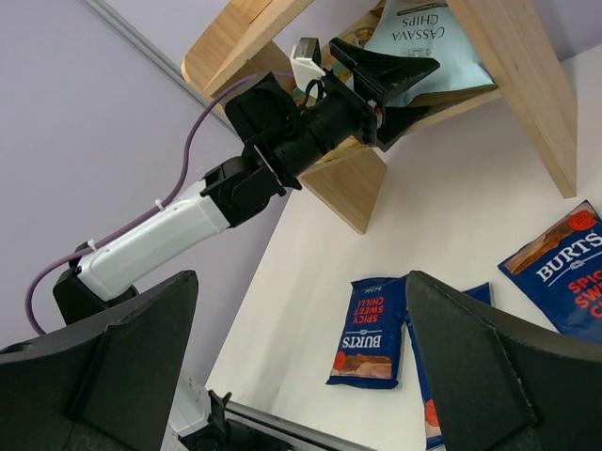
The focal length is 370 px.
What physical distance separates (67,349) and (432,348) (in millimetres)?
102

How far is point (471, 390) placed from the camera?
0.301 ft

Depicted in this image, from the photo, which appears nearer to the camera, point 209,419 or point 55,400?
point 55,400

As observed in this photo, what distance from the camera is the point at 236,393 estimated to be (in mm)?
798

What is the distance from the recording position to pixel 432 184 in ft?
2.394

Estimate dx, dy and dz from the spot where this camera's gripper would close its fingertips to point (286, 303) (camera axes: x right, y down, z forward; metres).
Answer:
(-0.041, 0.151, 0.707)

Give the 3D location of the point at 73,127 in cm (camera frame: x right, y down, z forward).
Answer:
(-53.8, -23.9, 84.9)

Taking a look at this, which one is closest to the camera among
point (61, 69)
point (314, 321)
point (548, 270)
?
point (548, 270)

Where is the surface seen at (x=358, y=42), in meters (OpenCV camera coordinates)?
(0.084, -0.292, 0.570)

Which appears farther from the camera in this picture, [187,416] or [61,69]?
[61,69]

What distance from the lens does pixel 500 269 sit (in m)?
0.512

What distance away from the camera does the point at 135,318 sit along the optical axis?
9.5cm

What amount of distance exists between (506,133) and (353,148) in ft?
1.044

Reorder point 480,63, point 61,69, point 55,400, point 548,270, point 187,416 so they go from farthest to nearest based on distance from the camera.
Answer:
point 61,69
point 187,416
point 548,270
point 480,63
point 55,400

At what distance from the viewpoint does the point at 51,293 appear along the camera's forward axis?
2.527ft

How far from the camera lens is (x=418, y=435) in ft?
1.543

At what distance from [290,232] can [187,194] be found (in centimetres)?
61.9

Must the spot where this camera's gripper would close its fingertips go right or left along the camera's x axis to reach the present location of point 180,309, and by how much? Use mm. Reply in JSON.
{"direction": "left", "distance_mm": 42}

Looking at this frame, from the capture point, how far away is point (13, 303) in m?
0.728

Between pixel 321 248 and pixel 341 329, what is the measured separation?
248 mm

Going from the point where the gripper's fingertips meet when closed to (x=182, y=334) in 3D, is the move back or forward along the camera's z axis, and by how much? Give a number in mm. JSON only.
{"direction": "back", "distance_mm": 19}

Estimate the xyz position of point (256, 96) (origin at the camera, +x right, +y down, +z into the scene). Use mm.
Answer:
(-51, -140, 387)

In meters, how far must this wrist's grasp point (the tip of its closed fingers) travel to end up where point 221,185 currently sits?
0.287

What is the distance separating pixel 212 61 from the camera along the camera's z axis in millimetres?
608

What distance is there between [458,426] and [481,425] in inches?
0.58

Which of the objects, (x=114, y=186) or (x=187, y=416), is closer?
(x=187, y=416)

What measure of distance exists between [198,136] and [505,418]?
1.075 metres
